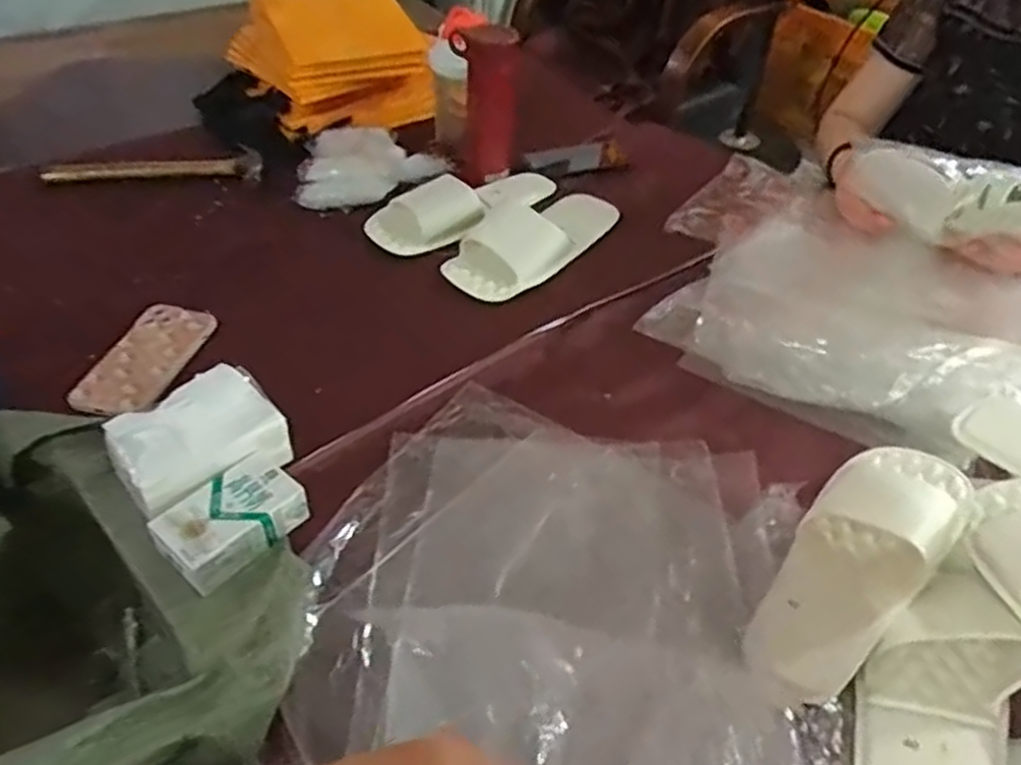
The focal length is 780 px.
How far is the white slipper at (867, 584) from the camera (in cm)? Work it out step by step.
Edges: (935, 457), (771, 691)
True size across the line of sight ≈ 22.5 cm
Size in the image = √((935 − 771)² + (691 − 457)²) = 286 px
Depth = focal length × true size / size in the image = 780 × 22.5 / 286 = 61.4 cm
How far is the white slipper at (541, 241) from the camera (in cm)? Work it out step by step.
Edges: (463, 293), (590, 195)
True size across the line of sight ≈ 20.8 cm
Size in the image = √((590 − 463)² + (293 − 195)²) = 160 px
Depth = focal length × true size / size in the image = 780 × 20.8 / 160 = 101.4 cm
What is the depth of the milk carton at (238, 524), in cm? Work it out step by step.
Edges: (171, 563), (288, 474)
True size across the line of sight ≈ 12.4 cm
Size in the image = √((288 − 171)² + (563 − 474)²) = 147 px
Depth = focal length × true size / size in the image = 780 × 12.4 / 147 = 65.8 cm
